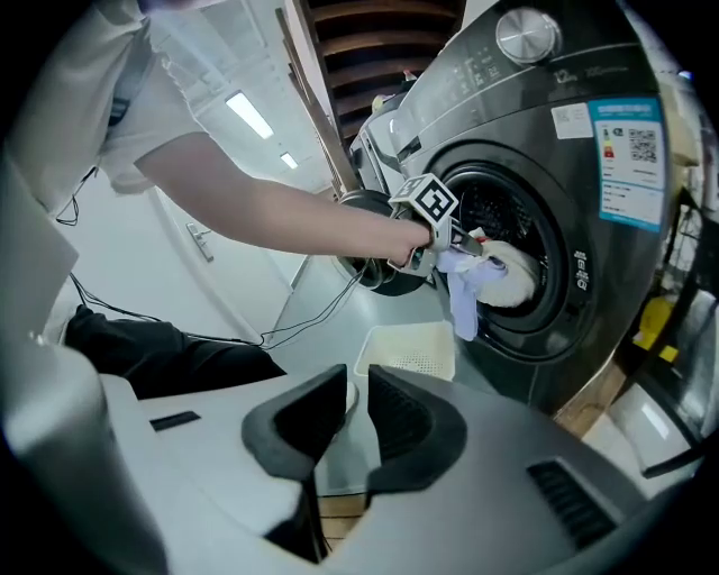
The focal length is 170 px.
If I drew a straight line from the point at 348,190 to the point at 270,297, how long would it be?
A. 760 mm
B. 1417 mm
B
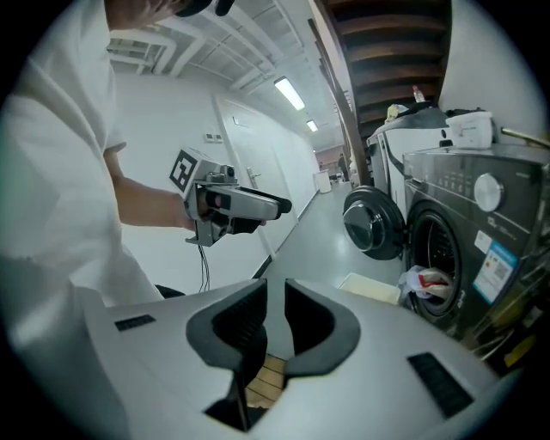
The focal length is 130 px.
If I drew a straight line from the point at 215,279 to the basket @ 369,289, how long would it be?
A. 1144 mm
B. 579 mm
A
